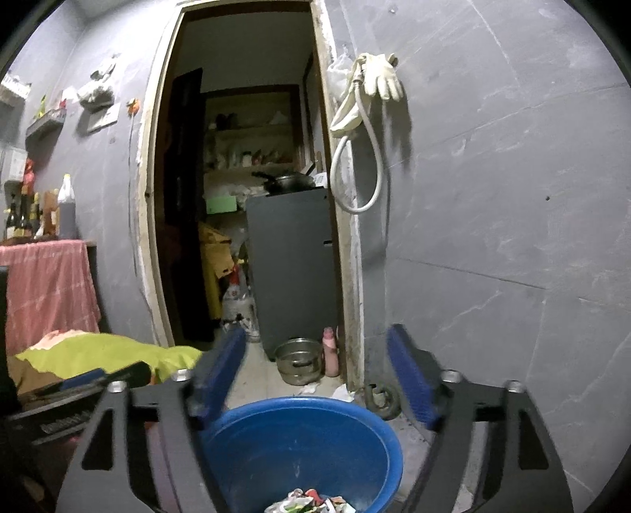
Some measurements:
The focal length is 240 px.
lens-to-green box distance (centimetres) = 179.1
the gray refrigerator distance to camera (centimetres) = 116.1
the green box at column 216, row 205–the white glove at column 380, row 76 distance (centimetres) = 160.6
